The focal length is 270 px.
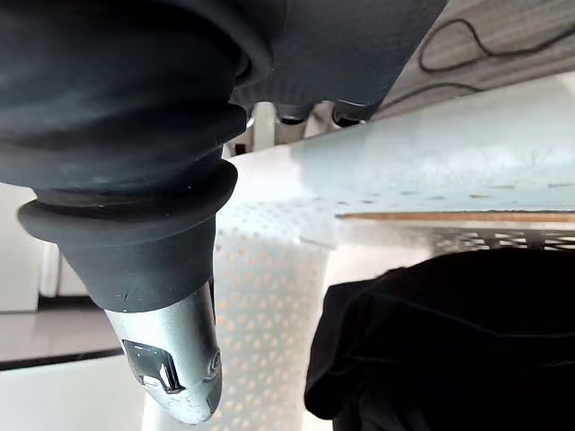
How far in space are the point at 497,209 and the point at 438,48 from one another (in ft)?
2.403

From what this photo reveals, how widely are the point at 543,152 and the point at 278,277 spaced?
212mm

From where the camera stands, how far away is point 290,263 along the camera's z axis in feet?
0.905

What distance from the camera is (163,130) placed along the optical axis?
0.044m

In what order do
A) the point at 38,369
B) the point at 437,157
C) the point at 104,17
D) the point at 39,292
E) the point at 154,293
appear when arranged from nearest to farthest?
the point at 104,17 → the point at 154,293 → the point at 437,157 → the point at 38,369 → the point at 39,292

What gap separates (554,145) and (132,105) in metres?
0.106

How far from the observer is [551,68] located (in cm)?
48.3

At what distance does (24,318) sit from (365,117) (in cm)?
46.3

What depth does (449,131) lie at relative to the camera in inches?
3.52

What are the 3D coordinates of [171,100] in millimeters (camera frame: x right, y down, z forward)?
(-17, -20, 44)

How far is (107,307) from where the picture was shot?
0.228 feet

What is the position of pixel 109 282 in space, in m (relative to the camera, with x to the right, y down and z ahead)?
(-0.039, 0.013, 0.062)

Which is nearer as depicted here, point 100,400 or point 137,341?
point 137,341

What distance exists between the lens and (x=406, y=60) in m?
0.069

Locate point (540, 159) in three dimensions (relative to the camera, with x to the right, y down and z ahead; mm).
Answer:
(76, -19, 78)

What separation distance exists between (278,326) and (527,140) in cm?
24.5

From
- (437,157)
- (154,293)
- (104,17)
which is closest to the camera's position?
(104,17)

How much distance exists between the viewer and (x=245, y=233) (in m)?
0.231

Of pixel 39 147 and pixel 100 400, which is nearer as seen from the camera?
pixel 39 147

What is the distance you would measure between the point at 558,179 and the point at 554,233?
68mm

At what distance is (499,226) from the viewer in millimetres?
142

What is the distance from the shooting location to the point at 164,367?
0.083m
